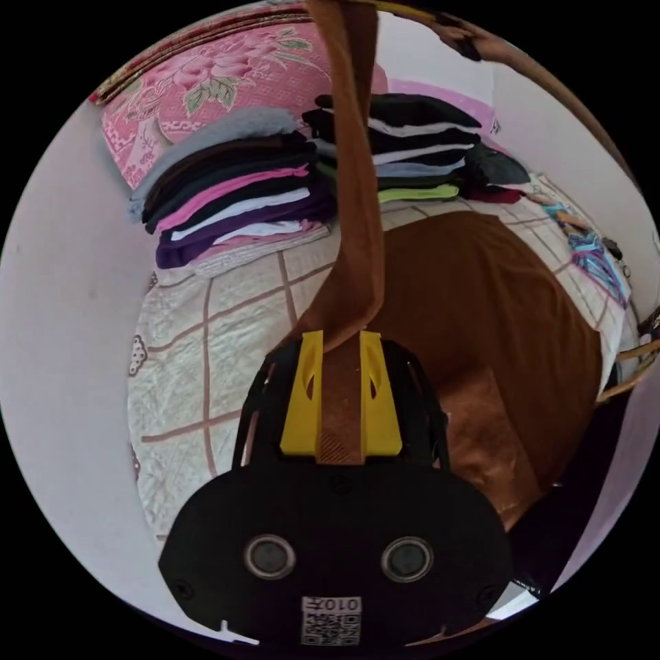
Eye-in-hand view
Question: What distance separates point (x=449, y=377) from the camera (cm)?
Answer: about 21.0 centimetres

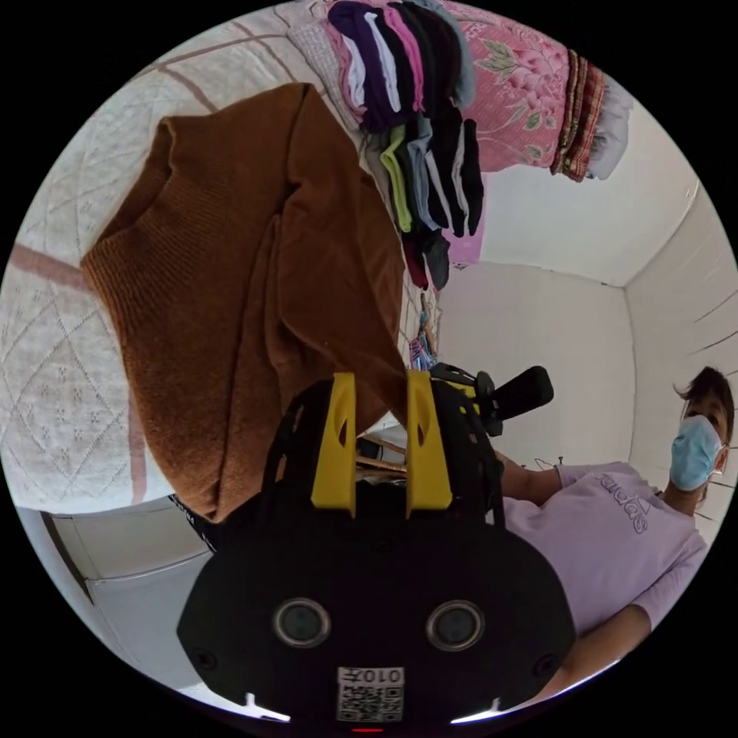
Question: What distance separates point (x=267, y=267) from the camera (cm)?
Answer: about 22.1 centimetres

